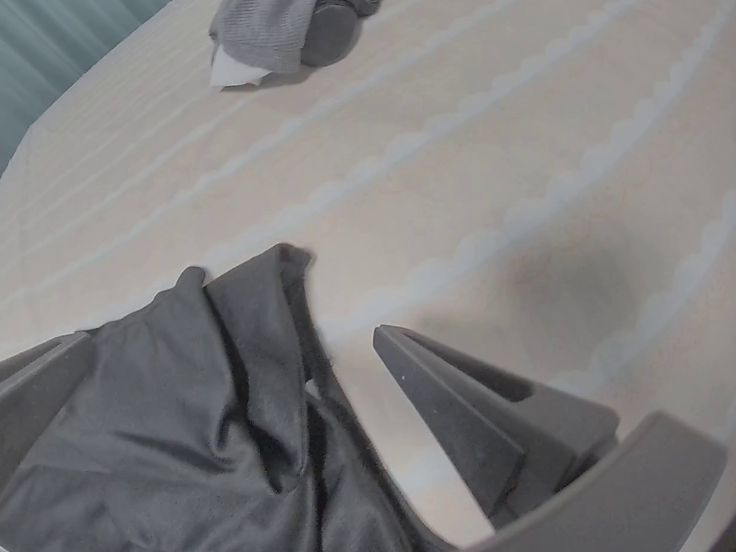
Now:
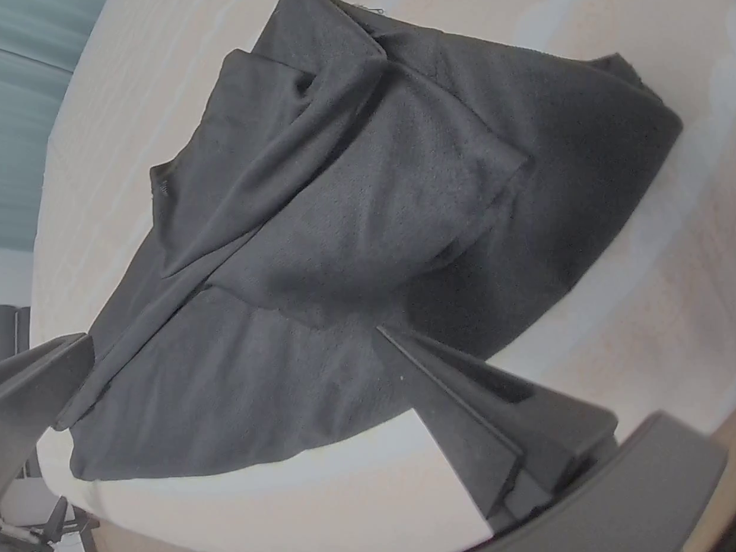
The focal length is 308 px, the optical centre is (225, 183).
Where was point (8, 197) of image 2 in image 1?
out of view
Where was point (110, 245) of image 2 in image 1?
[28, 321]
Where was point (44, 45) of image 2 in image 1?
[64, 38]
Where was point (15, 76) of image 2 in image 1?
[24, 54]
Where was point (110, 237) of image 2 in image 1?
[30, 313]
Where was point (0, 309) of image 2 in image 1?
out of view
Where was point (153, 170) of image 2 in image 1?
[79, 318]
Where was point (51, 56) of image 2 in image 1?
[66, 51]
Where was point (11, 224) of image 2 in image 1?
out of view
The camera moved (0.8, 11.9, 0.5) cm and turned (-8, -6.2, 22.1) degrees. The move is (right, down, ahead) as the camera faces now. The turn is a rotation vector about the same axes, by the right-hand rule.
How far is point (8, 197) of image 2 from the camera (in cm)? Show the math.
Match in image 1: out of view, so can't triangulate
Depth by eye: about 182.7 cm
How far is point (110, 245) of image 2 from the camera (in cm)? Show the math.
Match in image 1: (28, 321)
Lens distortion: too large to triangulate
Depth by eye: about 36.4 cm
